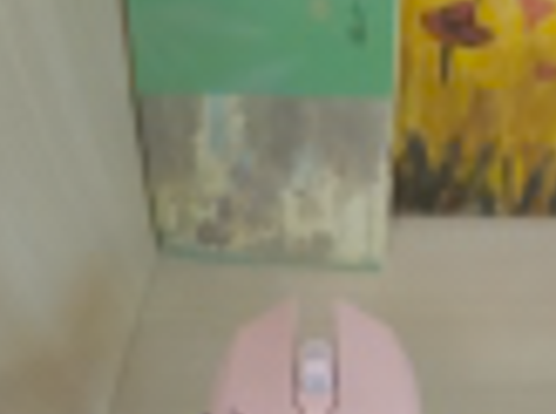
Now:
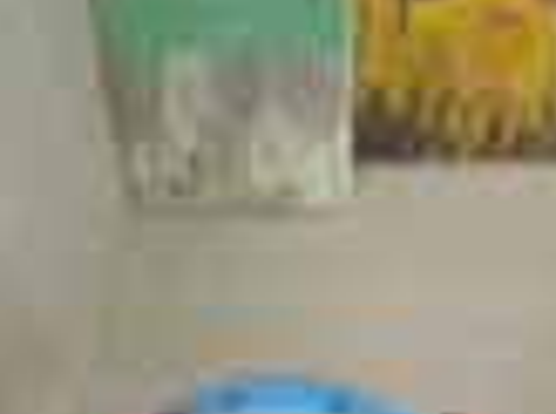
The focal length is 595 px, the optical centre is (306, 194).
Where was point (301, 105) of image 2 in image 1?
[340, 152]
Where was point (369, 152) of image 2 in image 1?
[405, 204]
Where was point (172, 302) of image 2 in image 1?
[196, 351]
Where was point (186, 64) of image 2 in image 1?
[221, 105]
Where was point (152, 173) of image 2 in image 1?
[180, 216]
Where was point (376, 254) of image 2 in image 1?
[409, 310]
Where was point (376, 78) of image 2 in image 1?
[416, 127]
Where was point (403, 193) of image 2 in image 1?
[438, 247]
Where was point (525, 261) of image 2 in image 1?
out of view
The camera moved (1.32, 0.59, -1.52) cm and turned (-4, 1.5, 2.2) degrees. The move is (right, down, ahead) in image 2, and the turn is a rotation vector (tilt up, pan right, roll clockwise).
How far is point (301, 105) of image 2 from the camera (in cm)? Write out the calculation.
Match in image 1: (340, 152)
Lens distortion: small
Without the rotation = (340, 152) rotated by (4, -1.5, -2.2) degrees = (322, 109)
Parallax in x = 322 - 301 = 21 px
Pixels from centre = 322 - 306 = 16 px
Depth = (focal length · move right - pixels from centre · move ahead) / parallax = (595 · 1.32 - 16 · (-1.52)) / 21 = (785.4 - (-24.32)) / 21 = 809.72 / 21 = 38.6 cm
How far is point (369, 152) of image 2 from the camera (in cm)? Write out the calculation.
Match in image 1: (405, 204)
Lens distortion: small
Without the rotation = (405, 204) rotated by (4, -1.5, -2.2) degrees = (389, 159)
Parallax in x = 389 - 369 = 20 px
Pixels from centre = 389 - 306 = 83 px
Depth = (focal length · move right - pixels from centre · move ahead) / parallax = (595 · 1.32 - 83 · (-1.52)) / 20 = (785.4 - (-126.16)) / 20 = 911.56 / 20 = 45.6 cm
